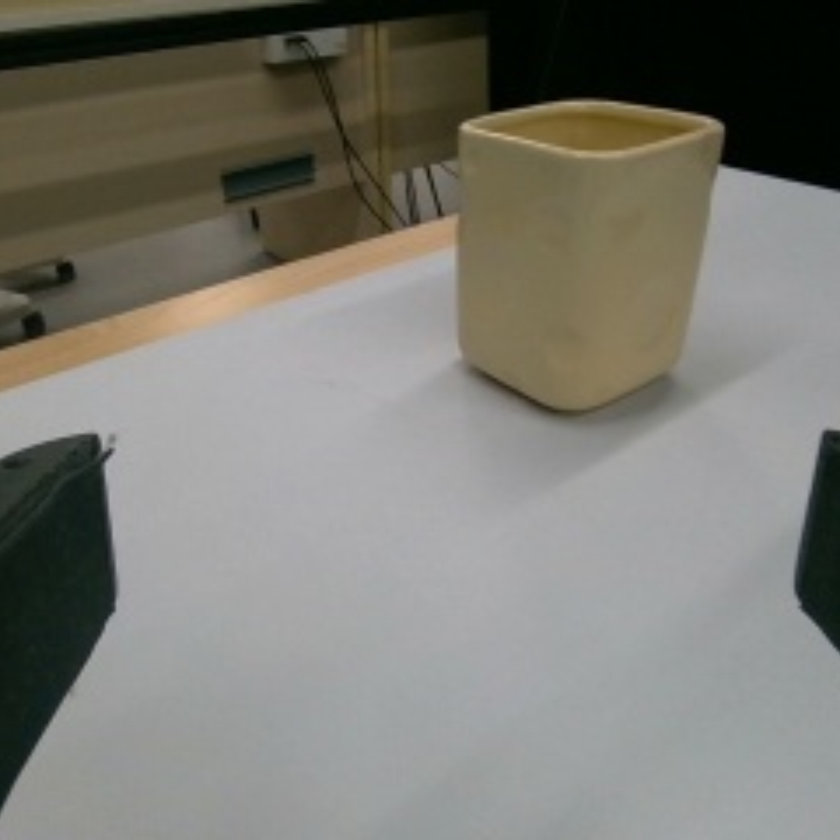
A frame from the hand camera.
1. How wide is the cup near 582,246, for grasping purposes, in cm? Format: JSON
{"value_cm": 9.7}
